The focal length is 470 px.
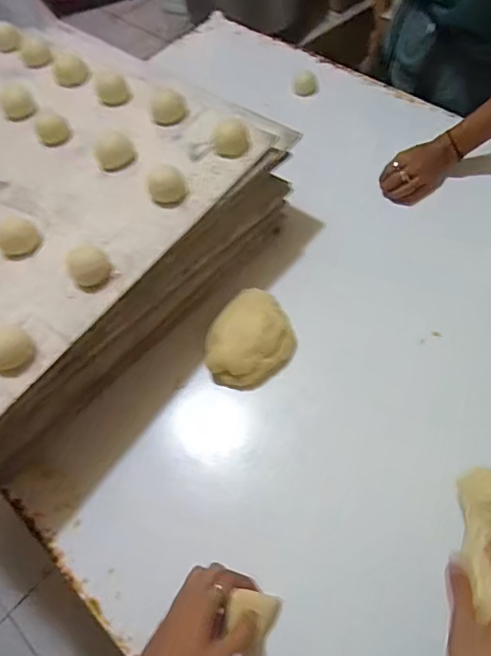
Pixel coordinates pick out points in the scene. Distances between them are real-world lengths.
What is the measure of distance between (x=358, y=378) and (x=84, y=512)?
473 mm

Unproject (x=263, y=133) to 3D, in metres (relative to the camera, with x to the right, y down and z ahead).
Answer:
(0.026, -0.278, 0.681)

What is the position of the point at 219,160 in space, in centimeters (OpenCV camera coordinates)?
(-3.6, -23.0, 65.6)

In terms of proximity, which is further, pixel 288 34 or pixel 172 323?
pixel 288 34

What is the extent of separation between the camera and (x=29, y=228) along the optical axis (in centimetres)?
58.1

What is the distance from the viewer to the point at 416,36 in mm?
952

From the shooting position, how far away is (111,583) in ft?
2.252

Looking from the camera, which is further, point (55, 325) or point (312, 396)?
point (312, 396)

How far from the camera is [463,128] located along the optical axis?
80.3cm

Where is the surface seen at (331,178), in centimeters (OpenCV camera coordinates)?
(14.8, -25.7, 81.7)

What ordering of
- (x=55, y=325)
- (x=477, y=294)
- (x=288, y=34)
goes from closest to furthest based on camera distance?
(x=55, y=325) → (x=477, y=294) → (x=288, y=34)

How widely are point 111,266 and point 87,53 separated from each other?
46.0 cm

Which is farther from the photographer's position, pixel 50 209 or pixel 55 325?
pixel 50 209

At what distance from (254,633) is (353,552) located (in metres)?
0.286

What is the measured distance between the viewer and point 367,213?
813 millimetres

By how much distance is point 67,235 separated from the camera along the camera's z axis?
0.620 m

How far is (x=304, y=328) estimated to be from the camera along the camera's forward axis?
31.69 inches

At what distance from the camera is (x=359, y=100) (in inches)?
38.69

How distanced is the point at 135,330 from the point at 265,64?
749mm

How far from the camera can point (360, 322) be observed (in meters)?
0.801

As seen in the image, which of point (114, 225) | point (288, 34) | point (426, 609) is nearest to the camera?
point (114, 225)

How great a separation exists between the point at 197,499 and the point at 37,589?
249 millimetres

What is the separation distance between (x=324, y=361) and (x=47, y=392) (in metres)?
0.436
